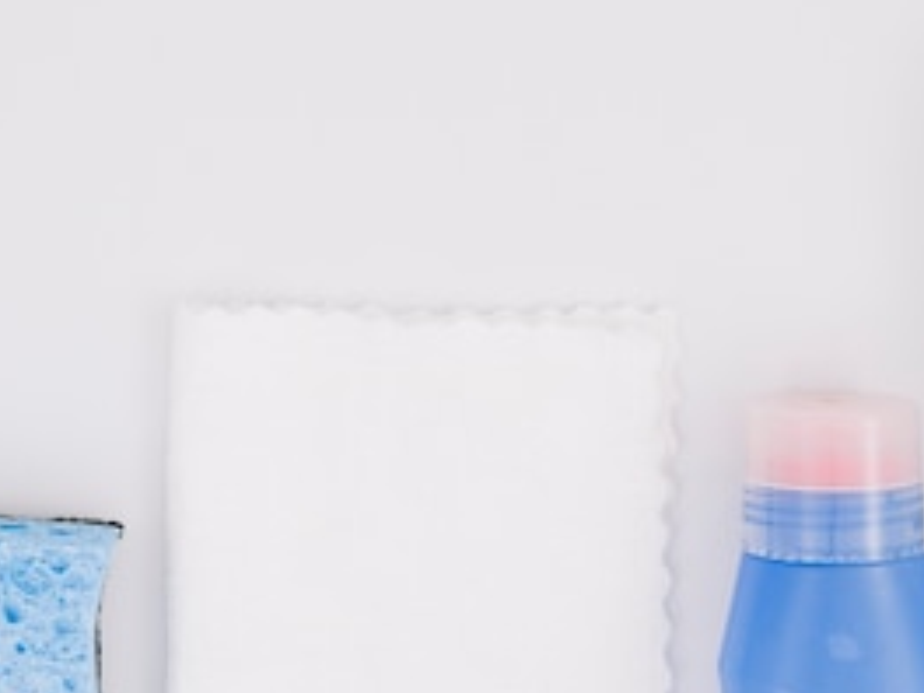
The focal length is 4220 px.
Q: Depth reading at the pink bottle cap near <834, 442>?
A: 37.4 inches.
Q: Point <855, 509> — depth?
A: 37.4 inches.
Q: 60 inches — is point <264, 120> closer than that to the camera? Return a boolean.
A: True
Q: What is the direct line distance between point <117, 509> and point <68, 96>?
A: 3.9 inches.
